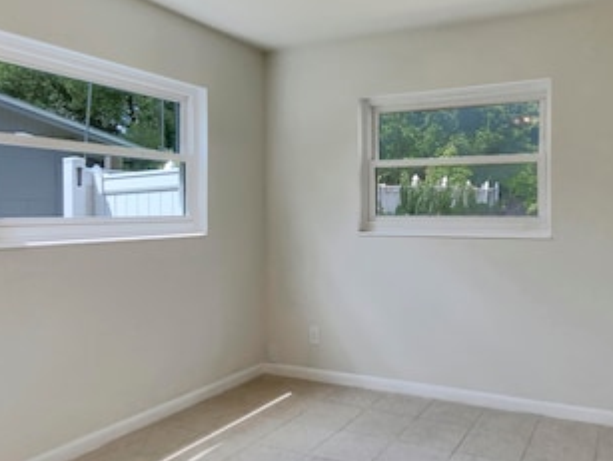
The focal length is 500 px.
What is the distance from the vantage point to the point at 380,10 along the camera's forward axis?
115 inches

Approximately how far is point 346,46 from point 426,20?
26.0 inches

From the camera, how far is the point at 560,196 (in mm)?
2759

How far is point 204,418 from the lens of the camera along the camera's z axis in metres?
3.23

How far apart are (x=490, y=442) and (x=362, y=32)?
2641 mm

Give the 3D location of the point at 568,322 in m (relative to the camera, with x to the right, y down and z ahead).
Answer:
(1.55, 0.54, 2.74)

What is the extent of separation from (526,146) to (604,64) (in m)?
0.64

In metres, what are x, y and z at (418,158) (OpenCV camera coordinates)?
(0.80, -0.50, 3.38)

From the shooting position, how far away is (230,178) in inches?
145

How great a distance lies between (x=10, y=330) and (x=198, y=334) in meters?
1.11

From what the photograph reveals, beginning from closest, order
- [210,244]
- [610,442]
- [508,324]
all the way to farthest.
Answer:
[610,442]
[508,324]
[210,244]

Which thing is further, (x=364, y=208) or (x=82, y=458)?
(x=364, y=208)

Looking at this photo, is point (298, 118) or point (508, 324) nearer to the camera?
point (508, 324)

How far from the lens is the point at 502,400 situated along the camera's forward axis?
118 inches

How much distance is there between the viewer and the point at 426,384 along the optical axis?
3.27 meters

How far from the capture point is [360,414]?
10.2 ft

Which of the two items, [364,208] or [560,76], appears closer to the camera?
[560,76]

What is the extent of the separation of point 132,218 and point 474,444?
2317 millimetres

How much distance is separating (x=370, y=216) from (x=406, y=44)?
1205 millimetres

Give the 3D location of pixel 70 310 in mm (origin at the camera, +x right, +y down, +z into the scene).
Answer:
(-1115, 386, 2819)

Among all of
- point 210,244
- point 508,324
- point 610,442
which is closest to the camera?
point 610,442

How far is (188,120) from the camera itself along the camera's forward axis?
353cm

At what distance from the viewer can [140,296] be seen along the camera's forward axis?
10.3ft
